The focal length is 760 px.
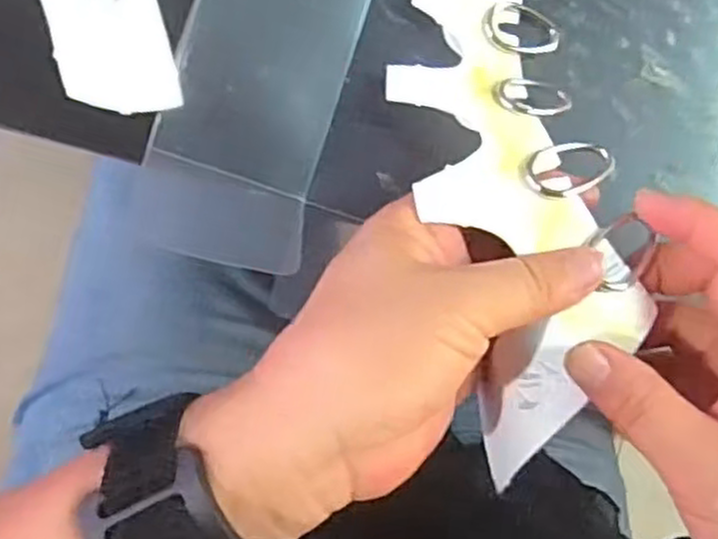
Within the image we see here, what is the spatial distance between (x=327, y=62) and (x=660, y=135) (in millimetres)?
131

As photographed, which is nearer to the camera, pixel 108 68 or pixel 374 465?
pixel 374 465

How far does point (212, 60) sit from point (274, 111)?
0.027 m

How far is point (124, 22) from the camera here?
0.278 m

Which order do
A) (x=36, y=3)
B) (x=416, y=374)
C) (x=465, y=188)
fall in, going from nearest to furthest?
(x=416, y=374) < (x=465, y=188) < (x=36, y=3)

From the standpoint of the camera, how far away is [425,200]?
0.783 ft

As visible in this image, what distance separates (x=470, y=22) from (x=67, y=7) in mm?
140

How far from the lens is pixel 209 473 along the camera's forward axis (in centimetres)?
20.2

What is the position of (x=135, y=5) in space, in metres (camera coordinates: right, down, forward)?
(-0.077, -0.092, 0.278)

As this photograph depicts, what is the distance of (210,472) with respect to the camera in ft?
0.661

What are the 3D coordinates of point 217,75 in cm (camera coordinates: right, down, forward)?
(-4.9, -6.9, 27.8)

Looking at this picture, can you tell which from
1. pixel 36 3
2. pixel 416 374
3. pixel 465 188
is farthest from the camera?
pixel 36 3

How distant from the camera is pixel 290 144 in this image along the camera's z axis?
28.4 cm

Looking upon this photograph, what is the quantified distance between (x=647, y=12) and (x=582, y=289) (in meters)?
0.128

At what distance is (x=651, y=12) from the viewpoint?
11.22 inches

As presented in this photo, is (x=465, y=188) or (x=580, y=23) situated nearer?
(x=465, y=188)

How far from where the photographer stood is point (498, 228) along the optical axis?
0.242 m

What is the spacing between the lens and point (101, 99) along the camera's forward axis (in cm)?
27.9

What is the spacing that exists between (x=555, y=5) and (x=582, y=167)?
0.075 meters

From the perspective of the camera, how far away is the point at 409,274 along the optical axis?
214 mm

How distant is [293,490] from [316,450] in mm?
15

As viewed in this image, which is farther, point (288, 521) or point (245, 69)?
point (245, 69)

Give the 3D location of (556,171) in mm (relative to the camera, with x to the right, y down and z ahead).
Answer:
(67, -33, 252)
